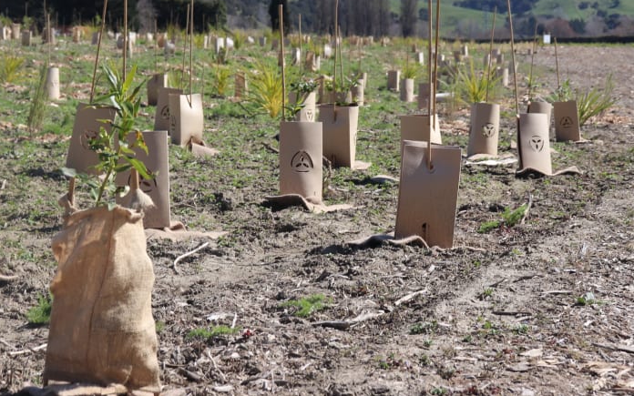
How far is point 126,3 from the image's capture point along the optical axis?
4.55 meters

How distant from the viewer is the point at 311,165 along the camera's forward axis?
19.3ft

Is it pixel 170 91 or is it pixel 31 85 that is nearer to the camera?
pixel 170 91

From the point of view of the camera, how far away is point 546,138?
711cm

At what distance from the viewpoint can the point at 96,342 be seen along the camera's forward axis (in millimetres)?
2685

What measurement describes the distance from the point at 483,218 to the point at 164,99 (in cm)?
386

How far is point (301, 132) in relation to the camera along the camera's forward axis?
19.1ft

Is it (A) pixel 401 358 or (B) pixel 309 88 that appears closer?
(A) pixel 401 358

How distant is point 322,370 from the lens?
3.07 m

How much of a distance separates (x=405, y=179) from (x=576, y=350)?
1672 mm

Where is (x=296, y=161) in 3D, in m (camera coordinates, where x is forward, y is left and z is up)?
(5.88, 0.14, 0.25)

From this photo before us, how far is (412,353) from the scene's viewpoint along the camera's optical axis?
10.5 feet

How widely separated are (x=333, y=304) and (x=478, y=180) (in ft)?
11.1

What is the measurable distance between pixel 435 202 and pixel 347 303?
1064mm

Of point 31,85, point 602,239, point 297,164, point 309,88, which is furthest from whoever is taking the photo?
point 31,85

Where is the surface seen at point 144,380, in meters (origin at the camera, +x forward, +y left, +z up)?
(2.73, 0.54, -0.57)

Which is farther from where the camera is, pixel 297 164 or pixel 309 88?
pixel 309 88

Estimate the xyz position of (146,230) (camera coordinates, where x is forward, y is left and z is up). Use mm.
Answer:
(5065, 993, -190)

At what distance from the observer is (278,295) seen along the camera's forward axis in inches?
155

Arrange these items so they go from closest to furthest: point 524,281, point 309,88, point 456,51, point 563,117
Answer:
point 524,281
point 309,88
point 563,117
point 456,51

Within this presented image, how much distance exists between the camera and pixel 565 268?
424 centimetres

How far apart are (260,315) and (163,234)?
155 centimetres

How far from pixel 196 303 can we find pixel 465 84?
8.26 meters
